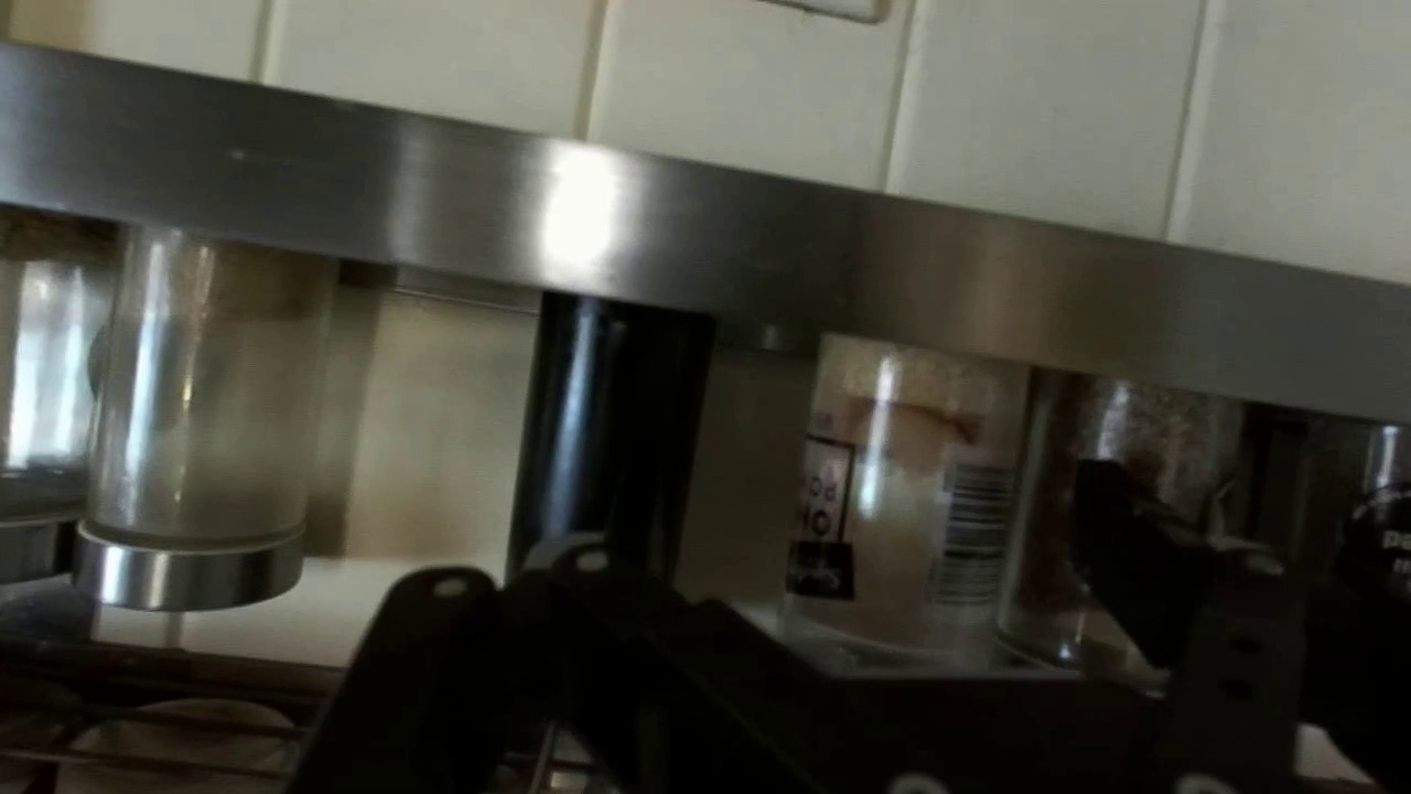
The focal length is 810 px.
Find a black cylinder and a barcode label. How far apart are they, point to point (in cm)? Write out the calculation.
Black cylinder: pixel (620, 354), depth: about 17.0 cm
Barcode label: pixel (967, 566), depth: about 15.7 cm
Difference in the image plane: about 8.1 cm
Depth difference = 17.0 - 15.7 = 1.3 cm
Total distance = sqrt(difference in the image plane^2 + depth difference^2) = sqrt(8.1^2 + 1.3^2) = 8.2 cm
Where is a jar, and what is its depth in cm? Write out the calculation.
Location: (918, 409)
Edge pixels: (798, 498), (1005, 527)
Span in the image = sqrt((1005 - 798)^2 + (527 - 498)^2) = 209 px
Physical span: about 4.2 cm
Depth = focal length * physical span / span in the image = 810 * 4.2 / 209 = 16.3 cm
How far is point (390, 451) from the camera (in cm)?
21.7
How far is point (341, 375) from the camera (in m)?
0.215
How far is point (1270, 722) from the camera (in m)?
0.079
